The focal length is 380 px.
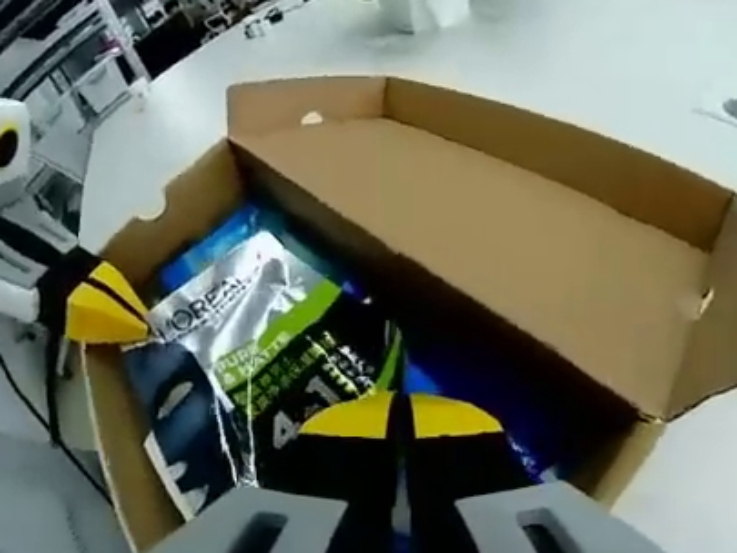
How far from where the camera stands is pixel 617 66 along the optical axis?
29.5 cm

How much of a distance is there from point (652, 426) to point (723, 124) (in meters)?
0.314

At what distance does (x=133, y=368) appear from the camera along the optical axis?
0.175 m

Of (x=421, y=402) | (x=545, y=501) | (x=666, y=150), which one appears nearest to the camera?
(x=545, y=501)

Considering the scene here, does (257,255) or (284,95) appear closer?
(257,255)

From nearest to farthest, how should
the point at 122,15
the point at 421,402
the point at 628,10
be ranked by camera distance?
the point at 421,402, the point at 628,10, the point at 122,15

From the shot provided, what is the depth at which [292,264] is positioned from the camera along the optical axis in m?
0.202

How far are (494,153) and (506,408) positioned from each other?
0.183 meters

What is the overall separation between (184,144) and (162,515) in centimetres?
56.3

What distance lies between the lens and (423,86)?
0.282m

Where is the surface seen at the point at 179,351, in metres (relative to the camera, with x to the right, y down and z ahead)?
(-0.097, 0.041, 0.178)

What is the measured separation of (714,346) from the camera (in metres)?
0.078

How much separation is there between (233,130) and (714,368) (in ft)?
0.983

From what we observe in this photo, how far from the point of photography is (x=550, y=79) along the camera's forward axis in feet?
1.039

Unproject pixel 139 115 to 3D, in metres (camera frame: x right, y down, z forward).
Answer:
(-0.659, -0.424, 0.872)

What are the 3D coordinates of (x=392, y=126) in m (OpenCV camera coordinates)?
(0.019, -0.125, 0.303)

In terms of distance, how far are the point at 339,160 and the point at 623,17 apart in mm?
488

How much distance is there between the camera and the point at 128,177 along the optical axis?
570 mm

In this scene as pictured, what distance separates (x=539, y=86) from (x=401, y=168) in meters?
0.216

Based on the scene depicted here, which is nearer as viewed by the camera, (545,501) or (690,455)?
(545,501)

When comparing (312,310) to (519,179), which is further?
(519,179)

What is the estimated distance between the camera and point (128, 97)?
153.8 cm

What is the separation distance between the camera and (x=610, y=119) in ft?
0.842
